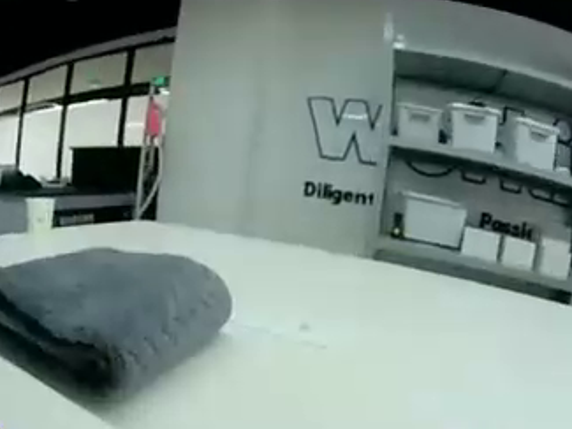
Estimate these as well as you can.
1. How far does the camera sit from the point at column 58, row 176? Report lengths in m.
Approximately 4.006 m
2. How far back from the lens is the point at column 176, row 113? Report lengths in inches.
Approximately 110.9 in
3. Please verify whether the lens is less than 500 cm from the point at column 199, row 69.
Yep
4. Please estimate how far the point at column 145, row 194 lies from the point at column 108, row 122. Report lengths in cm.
Approximately 158.4 cm
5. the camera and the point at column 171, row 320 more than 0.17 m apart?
Yep
